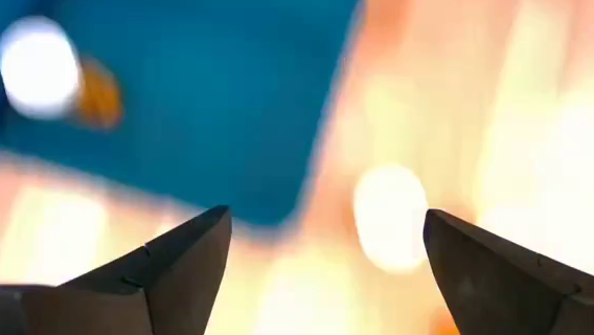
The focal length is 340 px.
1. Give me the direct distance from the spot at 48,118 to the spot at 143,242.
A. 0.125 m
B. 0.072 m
A
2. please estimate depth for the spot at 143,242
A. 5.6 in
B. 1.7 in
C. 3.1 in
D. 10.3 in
D
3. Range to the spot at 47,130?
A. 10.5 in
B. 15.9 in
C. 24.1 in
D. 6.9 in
A
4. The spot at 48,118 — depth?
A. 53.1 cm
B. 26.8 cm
B
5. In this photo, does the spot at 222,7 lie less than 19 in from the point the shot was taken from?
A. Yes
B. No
A
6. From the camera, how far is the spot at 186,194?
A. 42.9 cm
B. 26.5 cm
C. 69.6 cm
B
